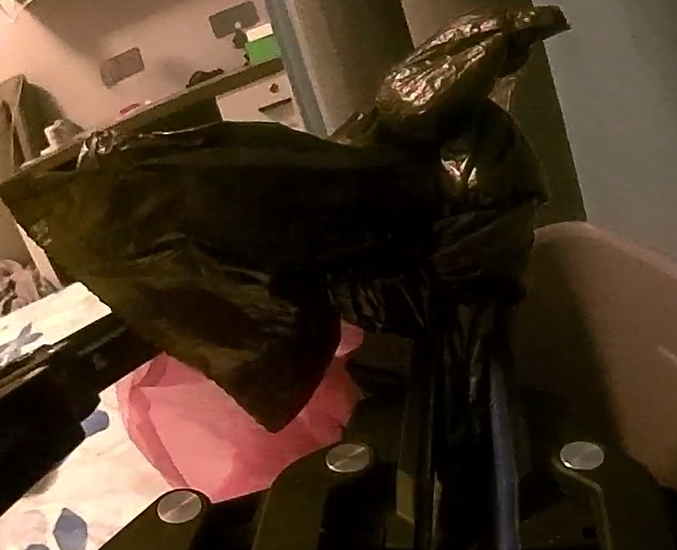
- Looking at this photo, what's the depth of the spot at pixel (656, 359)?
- Around 0.269 m
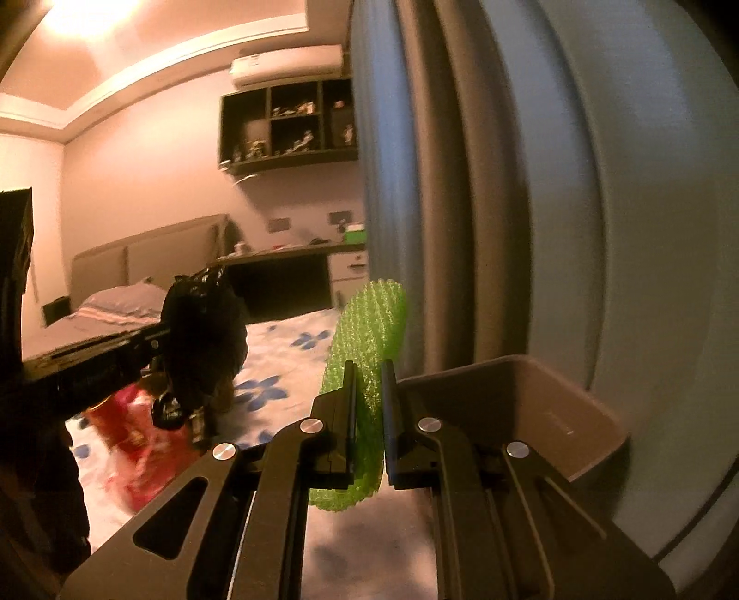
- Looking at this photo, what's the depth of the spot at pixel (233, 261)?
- Around 1.467 m
